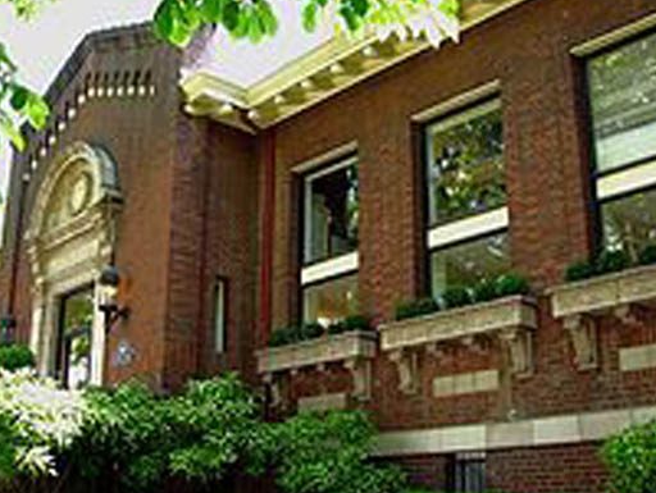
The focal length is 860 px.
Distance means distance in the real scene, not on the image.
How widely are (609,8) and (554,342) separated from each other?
4.21 m

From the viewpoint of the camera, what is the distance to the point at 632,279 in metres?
9.09

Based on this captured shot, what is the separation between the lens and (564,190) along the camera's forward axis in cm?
1053

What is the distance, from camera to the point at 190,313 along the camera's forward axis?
13.6 metres

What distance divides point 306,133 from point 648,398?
754cm

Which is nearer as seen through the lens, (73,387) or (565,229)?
(565,229)

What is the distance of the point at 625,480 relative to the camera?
26.4 feet

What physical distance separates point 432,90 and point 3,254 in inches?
451

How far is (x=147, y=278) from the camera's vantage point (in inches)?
551

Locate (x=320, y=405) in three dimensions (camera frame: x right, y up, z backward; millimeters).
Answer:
(-106, -2375, -12762)

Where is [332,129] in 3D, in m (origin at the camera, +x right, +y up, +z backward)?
(0.07, 1.92, -14.13)

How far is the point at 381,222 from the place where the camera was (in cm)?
1278

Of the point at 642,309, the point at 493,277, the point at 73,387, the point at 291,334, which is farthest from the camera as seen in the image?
the point at 73,387

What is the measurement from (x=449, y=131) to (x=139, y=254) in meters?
5.58

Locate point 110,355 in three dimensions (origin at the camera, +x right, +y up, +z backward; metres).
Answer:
(-3.67, -1.84, -14.39)

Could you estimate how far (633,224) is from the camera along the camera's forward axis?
10096mm

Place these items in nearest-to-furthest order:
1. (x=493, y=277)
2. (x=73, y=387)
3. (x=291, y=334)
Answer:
(x=493, y=277)
(x=291, y=334)
(x=73, y=387)

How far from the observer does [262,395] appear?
542 inches

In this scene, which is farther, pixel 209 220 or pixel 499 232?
pixel 209 220

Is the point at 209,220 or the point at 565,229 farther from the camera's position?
the point at 209,220

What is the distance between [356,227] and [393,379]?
2.75m

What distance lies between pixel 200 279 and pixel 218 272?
40 centimetres

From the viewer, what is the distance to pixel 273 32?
417 cm
